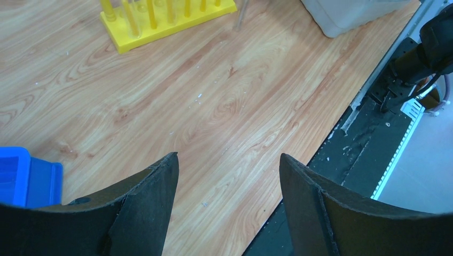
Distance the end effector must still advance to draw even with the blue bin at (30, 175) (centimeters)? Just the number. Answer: 4
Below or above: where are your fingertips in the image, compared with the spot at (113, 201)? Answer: above
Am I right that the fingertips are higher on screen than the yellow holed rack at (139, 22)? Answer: no
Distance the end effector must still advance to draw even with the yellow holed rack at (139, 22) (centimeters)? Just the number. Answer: 30
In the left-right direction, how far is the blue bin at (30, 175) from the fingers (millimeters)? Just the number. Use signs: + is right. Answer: -214
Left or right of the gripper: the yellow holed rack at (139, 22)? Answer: left
